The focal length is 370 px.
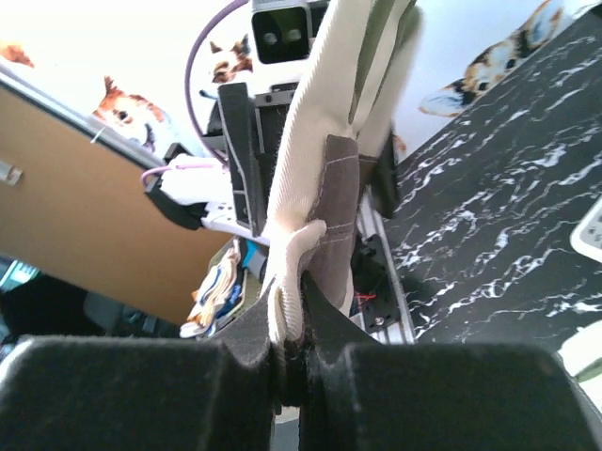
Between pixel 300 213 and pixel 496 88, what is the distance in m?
0.718

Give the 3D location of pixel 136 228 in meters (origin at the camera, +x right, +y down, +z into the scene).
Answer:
(-0.512, -0.003, 1.142)

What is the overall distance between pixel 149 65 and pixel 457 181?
0.613 m

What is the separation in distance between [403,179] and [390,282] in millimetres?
237

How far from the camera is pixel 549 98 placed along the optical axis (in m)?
0.583

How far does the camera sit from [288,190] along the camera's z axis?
0.409ft

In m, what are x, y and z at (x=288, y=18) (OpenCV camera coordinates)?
(-0.009, -0.148, 0.257)

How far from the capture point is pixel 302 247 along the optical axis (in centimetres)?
12.2

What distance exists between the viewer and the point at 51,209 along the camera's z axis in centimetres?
107.7

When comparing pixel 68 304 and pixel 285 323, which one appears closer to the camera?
pixel 285 323

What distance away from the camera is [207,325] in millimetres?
892

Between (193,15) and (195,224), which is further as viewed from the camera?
(193,15)

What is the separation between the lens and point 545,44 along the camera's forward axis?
650 millimetres

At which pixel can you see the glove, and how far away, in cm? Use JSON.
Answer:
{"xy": [320, 188], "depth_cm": 13.1}

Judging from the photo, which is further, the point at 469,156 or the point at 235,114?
the point at 469,156

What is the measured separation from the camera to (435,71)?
74.1cm

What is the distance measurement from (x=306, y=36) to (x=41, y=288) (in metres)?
2.805

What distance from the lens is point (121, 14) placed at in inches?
24.91
